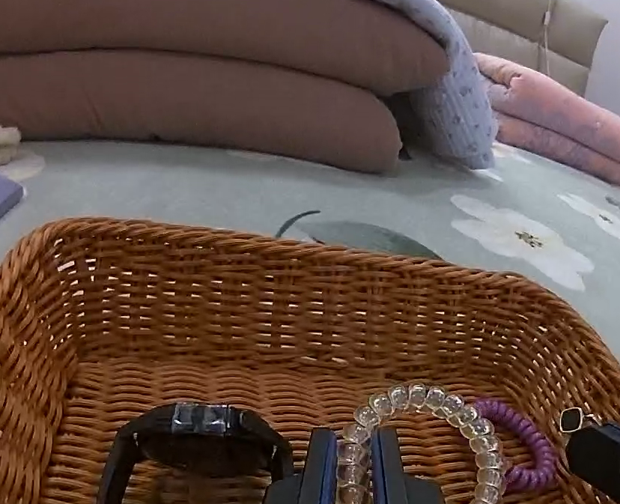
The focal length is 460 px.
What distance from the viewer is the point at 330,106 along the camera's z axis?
0.536 metres

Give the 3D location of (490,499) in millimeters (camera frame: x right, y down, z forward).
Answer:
(50, 69, 110)

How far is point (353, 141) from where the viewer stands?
551 mm

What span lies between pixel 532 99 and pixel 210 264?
1150 mm

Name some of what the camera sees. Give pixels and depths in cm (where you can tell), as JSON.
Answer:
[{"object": "dark pendant", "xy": [575, 421]}, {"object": "purple coil band", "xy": [525, 454]}, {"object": "black watch", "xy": [199, 446], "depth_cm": 12.6}, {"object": "clear bead bracelet", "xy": [442, 409]}]

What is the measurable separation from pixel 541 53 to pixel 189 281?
186.4 centimetres

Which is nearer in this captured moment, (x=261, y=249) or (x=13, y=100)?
(x=261, y=249)

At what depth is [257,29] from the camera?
48.1 centimetres

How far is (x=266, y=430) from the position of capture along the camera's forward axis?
0.433 ft

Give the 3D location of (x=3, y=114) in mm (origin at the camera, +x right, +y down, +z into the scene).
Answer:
(-351, -169, 429)

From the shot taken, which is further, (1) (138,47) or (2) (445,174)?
(2) (445,174)

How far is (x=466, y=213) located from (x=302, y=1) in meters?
0.318

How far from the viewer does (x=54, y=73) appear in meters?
0.438

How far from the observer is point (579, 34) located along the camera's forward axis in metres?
1.545

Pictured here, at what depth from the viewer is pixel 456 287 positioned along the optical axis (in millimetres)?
235

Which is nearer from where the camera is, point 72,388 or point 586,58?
point 72,388

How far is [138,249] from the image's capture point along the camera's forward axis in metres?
0.206

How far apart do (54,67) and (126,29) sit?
91 millimetres
